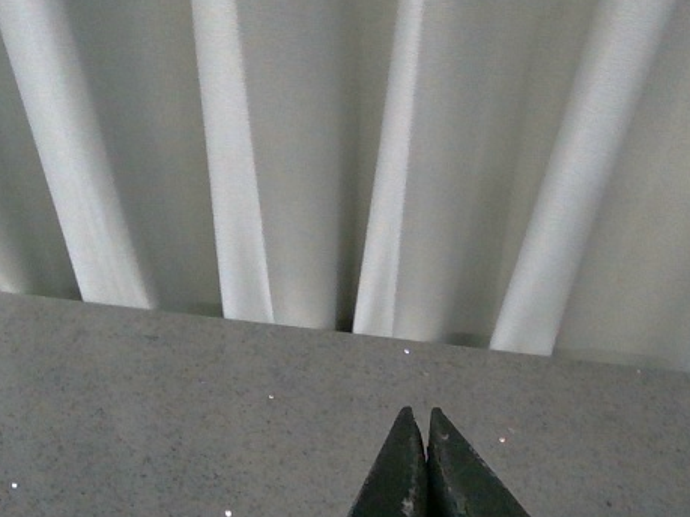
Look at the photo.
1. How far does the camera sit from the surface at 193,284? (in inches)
About 23.6 in
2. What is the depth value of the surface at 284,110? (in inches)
About 17.6 in
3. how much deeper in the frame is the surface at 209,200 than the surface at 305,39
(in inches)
About 4.3 in
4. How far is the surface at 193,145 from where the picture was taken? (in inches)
About 20.3 in
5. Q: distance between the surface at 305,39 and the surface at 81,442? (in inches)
About 13.2 in
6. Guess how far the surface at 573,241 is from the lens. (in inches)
About 18.5 in
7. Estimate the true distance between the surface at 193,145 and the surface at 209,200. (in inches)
About 2.0 in
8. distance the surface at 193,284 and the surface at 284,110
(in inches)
About 9.0 in
